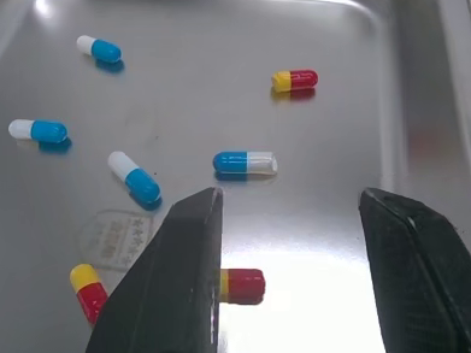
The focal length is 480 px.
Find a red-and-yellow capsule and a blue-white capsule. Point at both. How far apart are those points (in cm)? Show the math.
Red-and-yellow capsule: pixel (289, 80), depth ≈ 17.7 cm
Blue-white capsule: pixel (40, 130), depth ≈ 16.2 cm
Offset in the image plane ≈ 8.9 cm
Depth offset = 17.7 − 16.2 = 1.5 cm
Distance = √(offset in the image plane² + depth offset²) = √(8.9² + 1.5²) = 9.0 cm
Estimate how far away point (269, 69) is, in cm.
18.8
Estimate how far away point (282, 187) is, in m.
0.156
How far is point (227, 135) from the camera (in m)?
0.169
